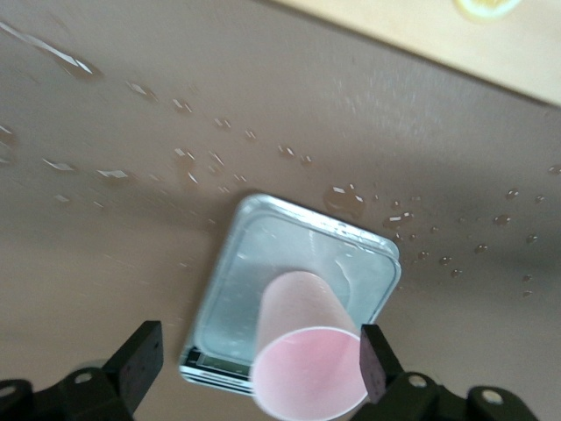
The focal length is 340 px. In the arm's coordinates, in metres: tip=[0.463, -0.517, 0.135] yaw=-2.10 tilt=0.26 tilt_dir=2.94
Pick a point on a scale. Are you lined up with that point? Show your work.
Scale: pixel (255, 264)
Where the gripper would land: (257, 250)
Gap right in the picture ≈ -0.002 m
Gap up in the picture ≈ -0.013 m
Picture right, in the arm's axes = (cos(yaw), sin(yaw)) = (cos(-2.10), sin(-2.10)) = (-0.505, -0.863)
Picture up, in the arm's axes = (-sin(yaw), cos(yaw)) = (0.863, -0.505)
Move = gap right × picture right + gap up × picture up = -0.002 × (-0.505, -0.863) + (-0.013) × (0.863, -0.505) = (-0.010, 0.008) m
Target = tip + move = (0.463, -0.517) + (-0.010, 0.008) = (0.453, -0.509) m
Length of the move = √((-0.010)² + 0.008²) = 0.013 m
Lined up (within 0.02 m)? 0.013 < 0.02, so yes
